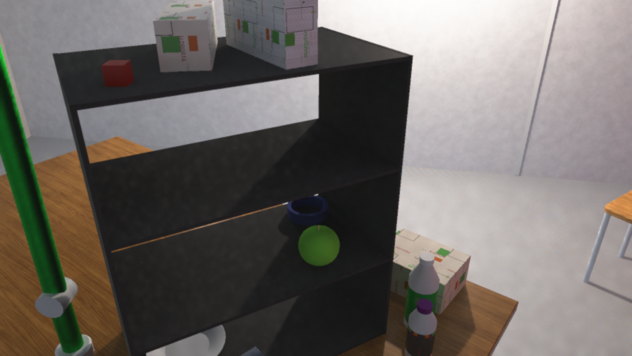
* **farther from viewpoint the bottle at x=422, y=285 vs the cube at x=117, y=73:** the bottle
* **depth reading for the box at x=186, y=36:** 64.4 centimetres
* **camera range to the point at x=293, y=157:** 88.0 centimetres
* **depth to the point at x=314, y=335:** 101.8 centimetres
